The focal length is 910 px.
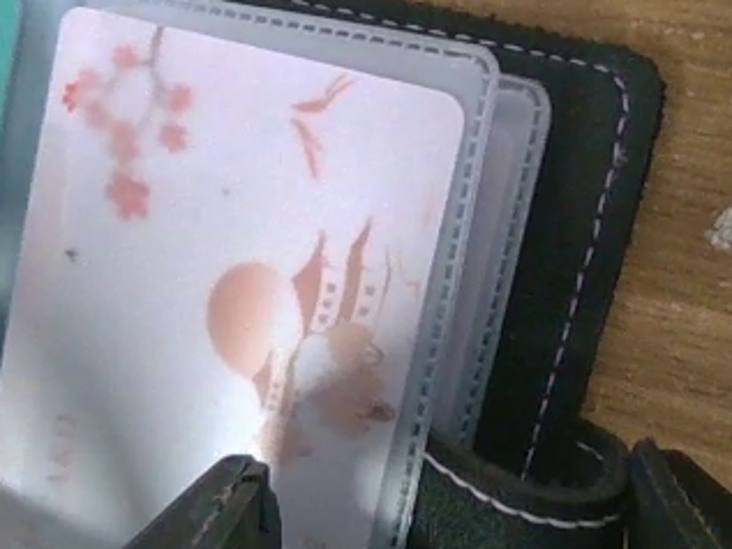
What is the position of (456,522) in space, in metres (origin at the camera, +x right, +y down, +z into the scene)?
(0.009, 0.024, 0.091)

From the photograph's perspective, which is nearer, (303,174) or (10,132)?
(303,174)

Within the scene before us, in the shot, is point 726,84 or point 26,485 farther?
point 26,485

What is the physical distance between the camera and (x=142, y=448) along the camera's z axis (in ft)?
0.362

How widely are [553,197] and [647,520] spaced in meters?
0.036

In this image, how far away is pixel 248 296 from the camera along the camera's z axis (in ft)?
0.332

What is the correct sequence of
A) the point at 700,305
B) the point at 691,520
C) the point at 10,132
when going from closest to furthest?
1. the point at 691,520
2. the point at 700,305
3. the point at 10,132

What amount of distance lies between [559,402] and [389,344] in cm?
2.3

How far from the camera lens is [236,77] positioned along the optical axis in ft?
0.326

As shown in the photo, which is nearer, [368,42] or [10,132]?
[368,42]

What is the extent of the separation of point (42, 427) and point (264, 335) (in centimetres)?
3.5

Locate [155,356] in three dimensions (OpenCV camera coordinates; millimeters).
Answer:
(-24, 9, 108)

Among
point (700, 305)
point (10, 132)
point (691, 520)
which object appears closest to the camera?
point (691, 520)

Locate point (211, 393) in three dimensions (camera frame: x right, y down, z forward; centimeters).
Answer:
(-1.7, 1.3, 10.5)

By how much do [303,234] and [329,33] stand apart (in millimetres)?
22

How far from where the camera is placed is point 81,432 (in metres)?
0.114

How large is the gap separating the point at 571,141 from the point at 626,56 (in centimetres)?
1.1

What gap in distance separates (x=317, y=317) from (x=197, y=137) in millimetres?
25

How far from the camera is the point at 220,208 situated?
0.334ft

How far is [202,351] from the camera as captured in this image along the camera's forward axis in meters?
0.105

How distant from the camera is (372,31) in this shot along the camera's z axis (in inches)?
3.64

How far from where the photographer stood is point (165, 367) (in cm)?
10.7

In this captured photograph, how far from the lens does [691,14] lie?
0.312 ft
